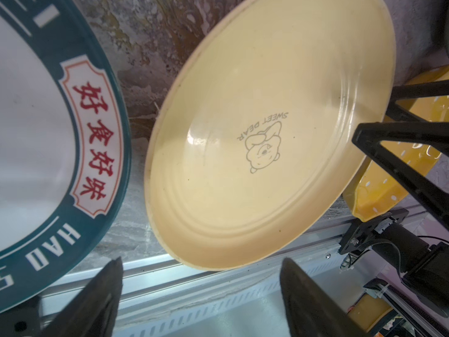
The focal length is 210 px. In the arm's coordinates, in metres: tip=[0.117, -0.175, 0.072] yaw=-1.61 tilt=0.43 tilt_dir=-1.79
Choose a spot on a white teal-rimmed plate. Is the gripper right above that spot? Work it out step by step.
White teal-rimmed plate: pixel (20, 130)
Where the gripper would land: (167, 197)
Gap right in the image ≈ -0.061 m
Gap up in the image ≈ 0.052 m
Image right, in the arm's axes = (cos(yaw), sin(yaw)) = (cos(-1.61), sin(-1.61)) = (-0.039, -0.999)
Image up, in the arm's axes = (-sin(yaw), cos(yaw)) = (0.999, -0.039)
Move = gap right · image right + gap up · image up = -0.061 · (-0.039, -0.999) + 0.052 · (0.999, -0.039) = (0.054, 0.059) m
New position = tip + move = (0.117, -0.175) + (0.054, 0.059) = (0.171, -0.116) m
Length of the move = √(0.054² + 0.059²) = 0.080 m
Lined up (within 0.02 m)? 0.080 ≥ 0.02, so no
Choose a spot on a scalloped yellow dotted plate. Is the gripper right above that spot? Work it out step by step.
Scalloped yellow dotted plate: pixel (372, 192)
Where the gripper would land: (167, 197)
Gap right in the image ≈ 0.289 m
Gap up in the image ≈ -0.101 m, after correcting for the viewing angle (in raw pixels, the point is above the landing spot)
Image right, in the arm's axes = (cos(yaw), sin(yaw)) = (cos(-1.61), sin(-1.61)) = (-0.039, -0.999)
Image up, in the arm's axes = (-sin(yaw), cos(yaw)) = (0.999, -0.039)
Move = gap right · image right + gap up · image up = 0.289 · (-0.039, -0.999) + (-0.101) · (0.999, -0.039) = (-0.112, -0.285) m
New position = tip + move = (0.117, -0.175) + (-0.112, -0.285) = (0.005, -0.460) m
Length of the move = √((-0.112)² + (-0.285)²) = 0.306 m
Lined up (within 0.02 m)? 0.306 ≥ 0.02, so no
